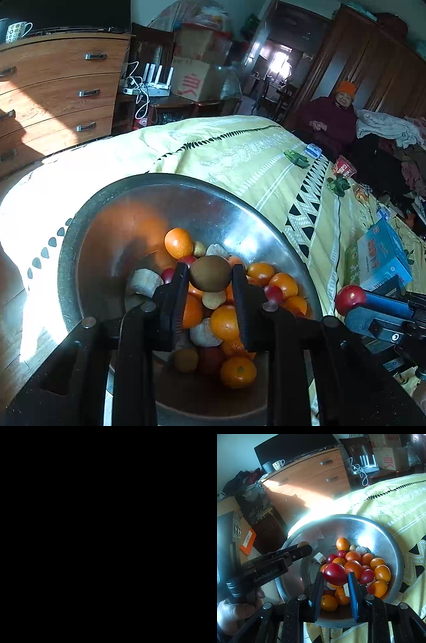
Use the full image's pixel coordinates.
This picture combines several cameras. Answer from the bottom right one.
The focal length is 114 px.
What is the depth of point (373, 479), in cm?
100.2
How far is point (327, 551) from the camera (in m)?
0.334
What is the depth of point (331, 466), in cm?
83.7
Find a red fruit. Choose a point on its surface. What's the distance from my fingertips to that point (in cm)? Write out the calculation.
Where the fingertips would meet: at (334, 580), depth ~ 12.9 cm
Red fruit: at (336, 574), depth ~ 11.3 cm
Forward = object depth - fingertip depth = 11.3 - 12.9 = -1.6 cm
Right of the fingertips ~ 0.1 cm
Down from the fingertips ~ -1.1 cm
Total distance = sqrt(forward**2 + right**2 + down**2) = sqrt((-1.6)**2 + 0.1**2 + (-1.1)**2) = 1.9 cm
